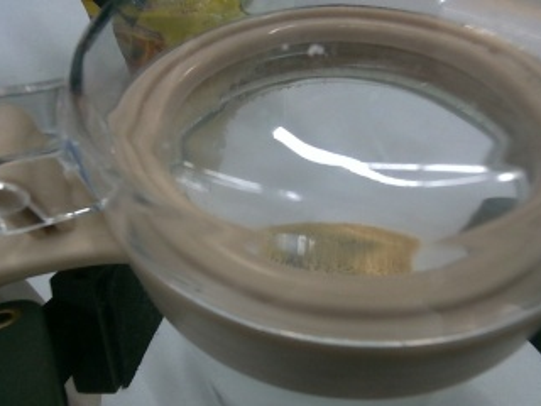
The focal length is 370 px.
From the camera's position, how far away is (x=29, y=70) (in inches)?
10.92

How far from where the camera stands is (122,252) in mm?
70

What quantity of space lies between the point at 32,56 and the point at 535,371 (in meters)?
0.357

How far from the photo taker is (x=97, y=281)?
66mm

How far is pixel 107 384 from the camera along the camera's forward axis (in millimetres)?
69

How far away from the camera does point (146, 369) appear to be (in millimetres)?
128

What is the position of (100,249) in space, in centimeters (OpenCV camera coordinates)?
(-3.1, 0.8, 6.9)

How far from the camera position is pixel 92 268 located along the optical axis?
0.070 metres

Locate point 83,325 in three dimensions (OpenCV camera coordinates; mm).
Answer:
(-33, 21, 67)

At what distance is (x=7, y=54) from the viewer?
0.960ft

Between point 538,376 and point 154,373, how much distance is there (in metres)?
0.126

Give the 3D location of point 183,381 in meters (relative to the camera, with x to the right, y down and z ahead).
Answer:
(-0.028, 0.059, 0.124)

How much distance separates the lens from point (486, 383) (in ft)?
0.375

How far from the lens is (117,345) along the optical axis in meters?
0.069
